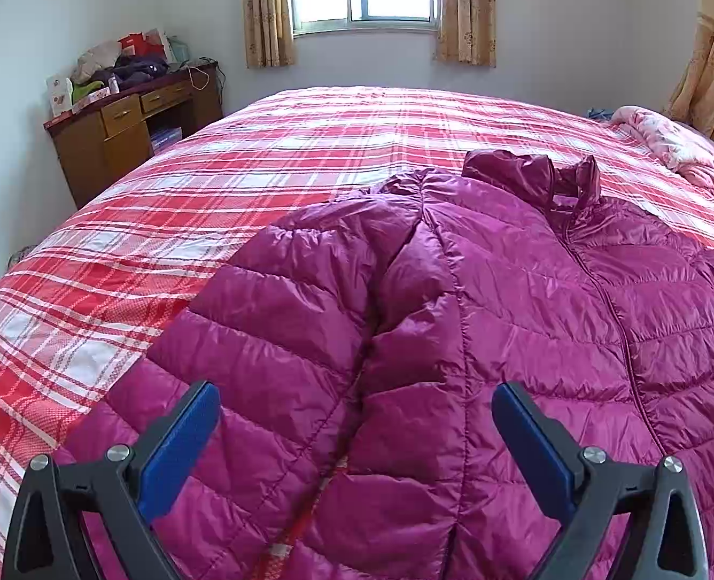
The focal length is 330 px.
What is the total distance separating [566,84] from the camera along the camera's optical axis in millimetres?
1260

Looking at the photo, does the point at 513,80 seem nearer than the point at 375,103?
No

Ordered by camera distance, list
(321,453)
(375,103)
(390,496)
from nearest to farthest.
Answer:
(390,496) → (321,453) → (375,103)

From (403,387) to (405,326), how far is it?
0.035 metres

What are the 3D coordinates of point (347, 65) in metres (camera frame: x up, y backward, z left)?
(1.268, -1.525, 0.050)

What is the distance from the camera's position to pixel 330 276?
0.219 meters

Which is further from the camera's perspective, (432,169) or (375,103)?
(375,103)

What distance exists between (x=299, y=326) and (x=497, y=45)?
1872 mm

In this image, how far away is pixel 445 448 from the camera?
5.10 inches

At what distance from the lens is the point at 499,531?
0.333 feet

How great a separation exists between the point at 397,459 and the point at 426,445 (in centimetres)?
1.5

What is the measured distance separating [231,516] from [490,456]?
5.18 inches

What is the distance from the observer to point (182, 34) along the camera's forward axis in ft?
4.637

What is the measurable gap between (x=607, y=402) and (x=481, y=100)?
3.338 ft

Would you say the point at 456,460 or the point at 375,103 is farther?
the point at 375,103

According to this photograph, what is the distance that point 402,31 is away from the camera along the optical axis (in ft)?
4.398

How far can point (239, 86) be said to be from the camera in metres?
1.664

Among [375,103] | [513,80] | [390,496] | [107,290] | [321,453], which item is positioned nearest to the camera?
[390,496]

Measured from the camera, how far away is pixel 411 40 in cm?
136.8

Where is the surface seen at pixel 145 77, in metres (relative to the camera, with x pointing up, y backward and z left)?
(1.088, -1.141, 1.092)

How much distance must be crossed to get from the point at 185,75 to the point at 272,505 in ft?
6.832

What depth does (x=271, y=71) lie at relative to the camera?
1588 mm

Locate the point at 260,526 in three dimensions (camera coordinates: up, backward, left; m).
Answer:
(-0.121, -0.128, 0.049)
